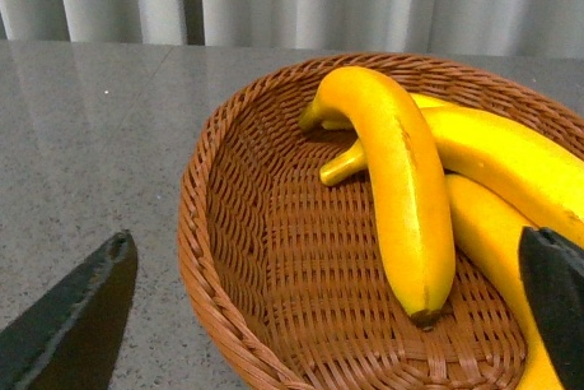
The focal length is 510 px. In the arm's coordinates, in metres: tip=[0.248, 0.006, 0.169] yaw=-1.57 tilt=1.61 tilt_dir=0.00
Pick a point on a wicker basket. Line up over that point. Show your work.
Wicker basket: at (293, 300)
Going straight down, the gripper lands: below the picture
Error right in the picture ≈ 0.002 m
Error up in the picture ≈ 0.120 m
Picture right, in the arm's axes = (cos(yaw), sin(yaw)) = (cos(-1.57), sin(-1.57)) = (0.001, -1.000)
Picture up, in the arm's axes = (-sin(yaw), cos(yaw)) = (1.000, 0.001)
Move = error right · picture right + error up · picture up = 0.002 · (0.001, -1.000) + 0.120 · (1.000, 0.001) = (0.120, -0.002) m
New position = tip + move = (0.248, 0.006) + (0.120, -0.002) = (0.368, 0.004) m
Distance to move = √(0.120² + (-0.002)²) = 0.120 m
Already lined up (within 0.02 m)? 0.120 ≥ 0.02, so no
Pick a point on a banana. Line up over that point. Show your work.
Banana: at (395, 142)
Going straight down, the gripper lands: below the picture
Error right in the picture ≈ 0.061 m
Error up in the picture ≈ 0.170 m
Picture right, in the arm's axes = (cos(yaw), sin(yaw)) = (cos(-1.57), sin(-1.57)) = (0.001, -1.000)
Picture up, in the arm's axes = (-sin(yaw), cos(yaw)) = (1.000, 0.001)
Move = error right · picture right + error up · picture up = 0.061 · (0.001, -1.000) + 0.170 · (1.000, 0.001) = (0.170, -0.061) m
New position = tip + move = (0.248, 0.006) + (0.170, -0.061) = (0.418, -0.055) m
Distance to move = √(0.170² + (-0.061)²) = 0.181 m
Already lined up (within 0.02 m)? 0.181 ≥ 0.02, so no
